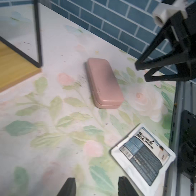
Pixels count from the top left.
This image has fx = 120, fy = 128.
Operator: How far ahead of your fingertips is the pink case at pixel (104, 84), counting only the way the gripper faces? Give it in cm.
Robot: 23.0 centimeters.
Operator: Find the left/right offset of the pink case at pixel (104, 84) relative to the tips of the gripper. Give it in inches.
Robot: 0.7 inches right.
